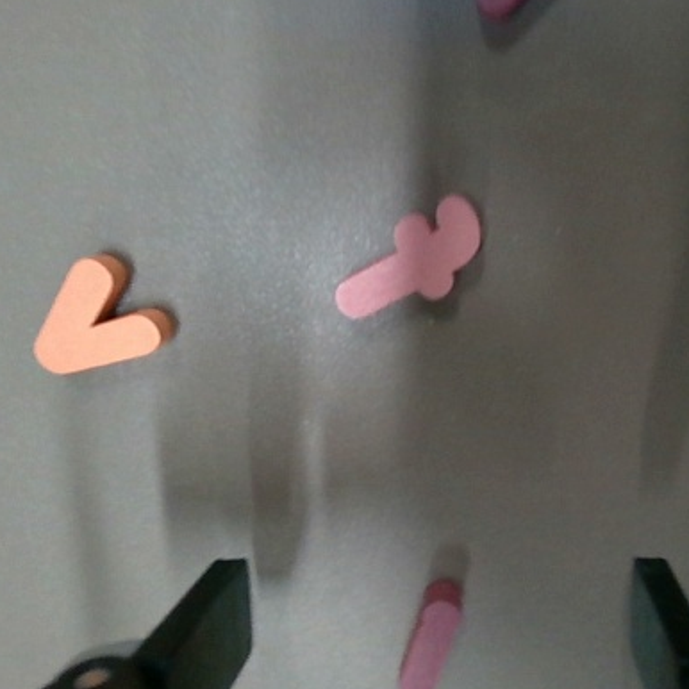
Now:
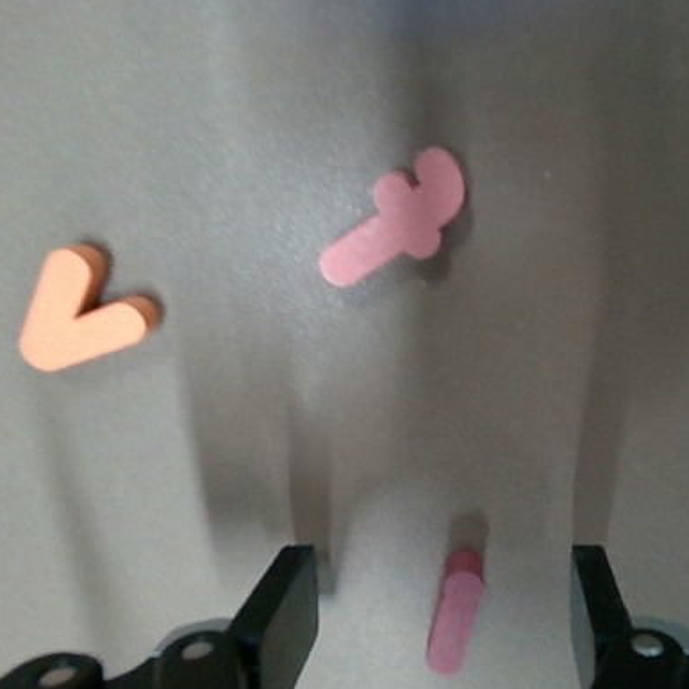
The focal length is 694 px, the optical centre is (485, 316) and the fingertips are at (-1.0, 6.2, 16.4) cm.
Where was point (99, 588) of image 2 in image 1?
[80, 589]
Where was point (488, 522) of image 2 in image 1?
[470, 555]
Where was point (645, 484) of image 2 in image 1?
[627, 531]
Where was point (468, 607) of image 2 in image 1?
[444, 637]
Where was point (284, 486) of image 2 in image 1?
[275, 504]
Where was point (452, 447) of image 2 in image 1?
[443, 479]
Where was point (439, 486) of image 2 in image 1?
[427, 516]
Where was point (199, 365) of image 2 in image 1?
[206, 380]
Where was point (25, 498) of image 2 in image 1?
[18, 496]
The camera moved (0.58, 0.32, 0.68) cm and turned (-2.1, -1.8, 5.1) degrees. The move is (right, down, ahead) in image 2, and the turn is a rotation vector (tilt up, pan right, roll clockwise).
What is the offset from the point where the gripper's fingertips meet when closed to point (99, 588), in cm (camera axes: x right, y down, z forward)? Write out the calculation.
Same point in image 1: (80, 589)
Lens distortion: small
Corrected for the turn = (80, 589) rotated by (2.1, 1.8, -5.1) degrees = (138, 588)
Disparity in x = 138 - 99 = 39 px
Pixels from centre = 138 - 485 = -347 px
Depth = (focal length * move right - pixels from centre * move ahead) / disparity = (694 * 0.58 - (-347) * 0.68) / 39 = (402.52 - (-235.96)) / 39 = 638.48 / 39 = 16.4 cm
Right of the camera = (x - centre x) * depth / focal length = (99 - 485) * 16.4 / 694 = -9.1 cm
Down from the camera = (y - centre y) * depth / focal length = (588 - 316) * 16.4 / 694 = 6.4 cm
Offset = (right, down, depth) - fingertips = (-9.1, 6.4, 16.4) - (-1.0, 6.2, 16.4) = (-8.1, 0.2, 0.0) cm
Between the fingers? no
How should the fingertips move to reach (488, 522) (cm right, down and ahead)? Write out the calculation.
Same point in image 1: (470, 555)
Lens distortion: small
Corrected for the turn = (470, 555) rotated by (2.1, 1.8, -5.1) degrees = (512, 526)
Disparity in x = 512 - 488 = 24 px
Pixels from centre = 512 - 485 = 27 px
Depth = (focal length * move right - pixels from centre * move ahead) / disparity = (694 * 0.58 - 27 * 0.68) / 24 = (402.52 - 18.36) / 24 = 384.16 / 24 = 16.0 cm
Right of the camera = (x - centre x) * depth / focal length = (488 - 485) * 16.0 / 694 = 0.1 cm
Down from the camera = (y - centre y) * depth / focal length = (522 - 316) * 16.0 / 694 = 4.7 cm
Offset = (right, down, depth) - fingertips = (0.1, 4.7, 16.0) - (-1.0, 6.2, 16.4) = (1.1, -1.5, -0.4) cm
Between the fingers? maybe
